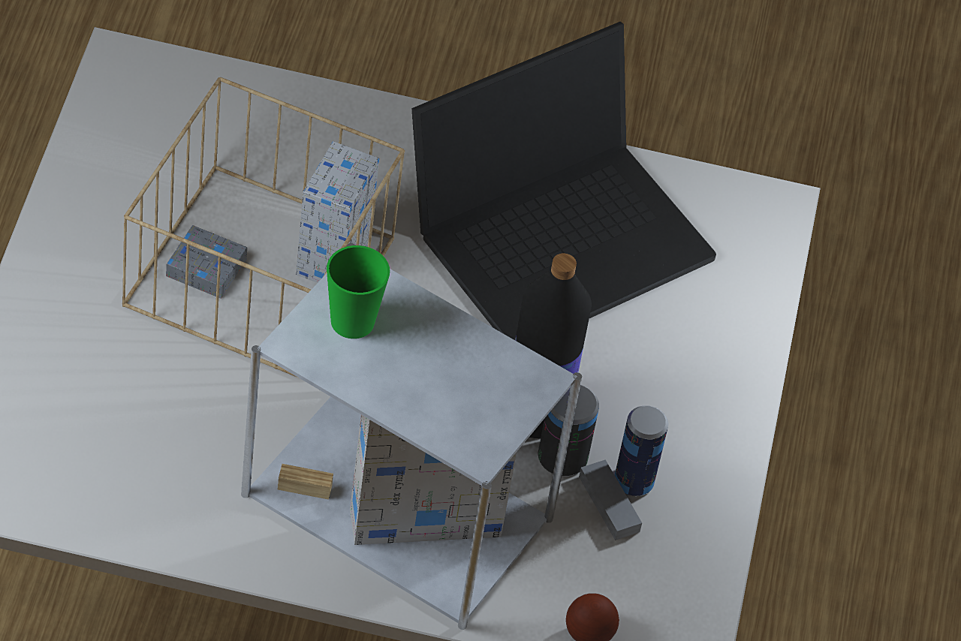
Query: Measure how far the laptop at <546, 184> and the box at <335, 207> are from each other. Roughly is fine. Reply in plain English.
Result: Straight-line distance, the laptop at <546, 184> to the box at <335, 207>: 0.4 metres.
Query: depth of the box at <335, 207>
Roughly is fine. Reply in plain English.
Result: The range from the camera to the box at <335, 207> is 4.2 metres.
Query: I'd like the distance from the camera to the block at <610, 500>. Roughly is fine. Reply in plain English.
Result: The range from the camera to the block at <610, 500> is 4.2 metres.
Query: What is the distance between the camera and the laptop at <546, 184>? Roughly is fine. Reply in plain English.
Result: From where the picture was taken, the laptop at <546, 184> is about 4.5 metres away.
